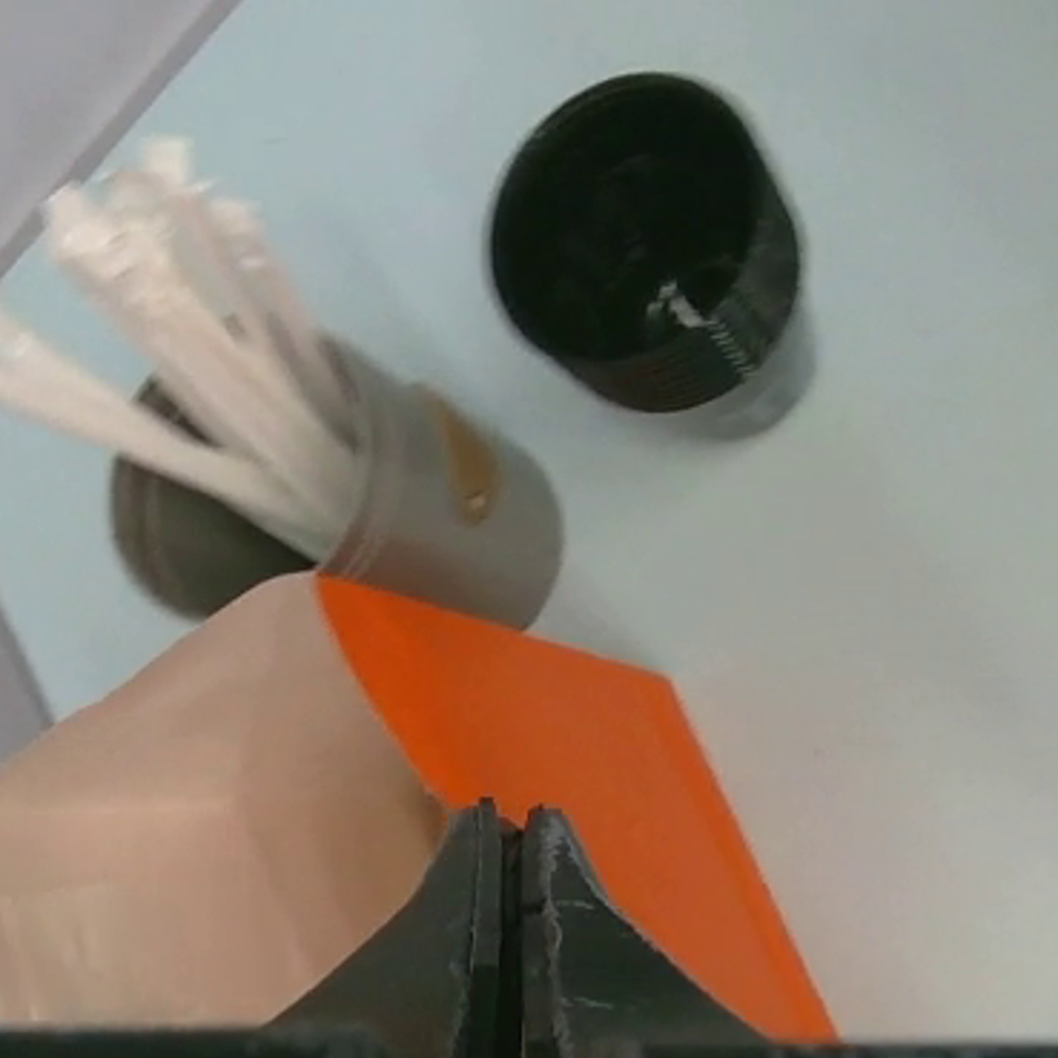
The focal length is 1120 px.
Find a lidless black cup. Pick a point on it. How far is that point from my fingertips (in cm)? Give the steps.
Where the fingertips would meet: pixel (512, 819), depth ≈ 14.9 cm
Lidless black cup: pixel (646, 253), depth ≈ 39.9 cm
Ahead = object depth - fingertip depth = 39.9 - 14.9 = 25.0 cm
Right of the fingertips ≈ 4.5 cm
Down from the fingertips ≈ -17.2 cm
Distance = √(ahead² + right² + down²) = √(25.0² + 4.5² + (-17.2)²) = 30.7 cm
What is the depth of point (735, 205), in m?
0.363
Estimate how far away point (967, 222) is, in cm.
42.0
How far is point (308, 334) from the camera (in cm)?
35.2
